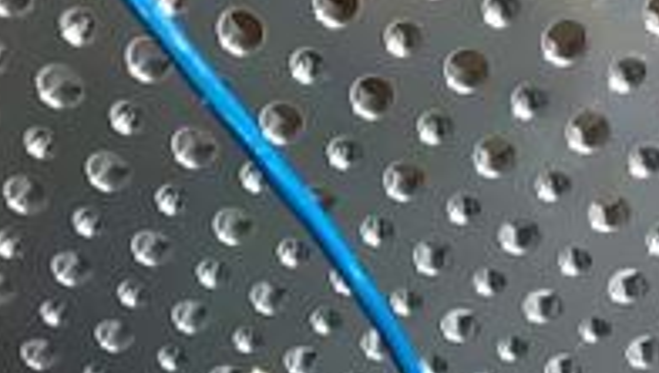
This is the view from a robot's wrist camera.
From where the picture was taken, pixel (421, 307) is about 23.1 centimeters away.
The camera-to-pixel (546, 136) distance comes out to 20.6 centimeters.
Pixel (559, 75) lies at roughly 19.9 centimeters from the camera.
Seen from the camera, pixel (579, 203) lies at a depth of 21.2 centimeters.
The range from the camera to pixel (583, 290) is 22.3 centimeters.
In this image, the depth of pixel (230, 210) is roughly 22.9 centimeters.
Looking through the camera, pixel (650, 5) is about 19.5 centimeters away.
